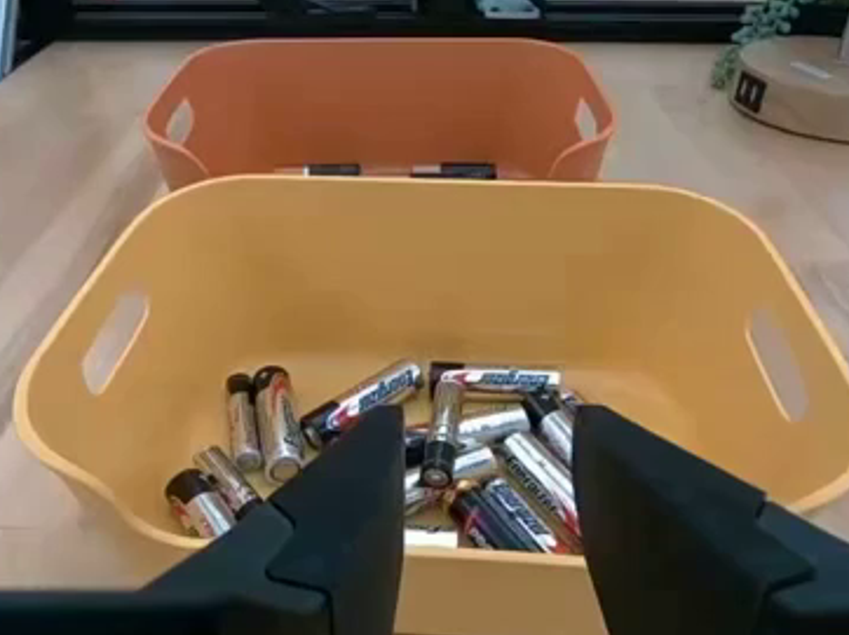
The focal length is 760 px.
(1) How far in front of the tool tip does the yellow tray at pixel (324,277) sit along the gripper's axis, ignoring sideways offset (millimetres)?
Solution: 178 mm
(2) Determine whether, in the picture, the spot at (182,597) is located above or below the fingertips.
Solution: Below
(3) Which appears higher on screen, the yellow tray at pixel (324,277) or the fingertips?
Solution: The yellow tray at pixel (324,277)
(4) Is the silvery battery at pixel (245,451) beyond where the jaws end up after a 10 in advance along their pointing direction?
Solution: No
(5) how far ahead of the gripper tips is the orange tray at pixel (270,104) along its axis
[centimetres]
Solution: 34.4 cm
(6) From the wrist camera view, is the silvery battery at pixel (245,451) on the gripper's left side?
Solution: Yes
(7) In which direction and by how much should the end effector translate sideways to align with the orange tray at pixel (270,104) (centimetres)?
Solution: Left 9.7 cm
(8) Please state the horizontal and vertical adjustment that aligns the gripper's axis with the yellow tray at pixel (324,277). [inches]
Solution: Left 1.9 in and down 1.5 in
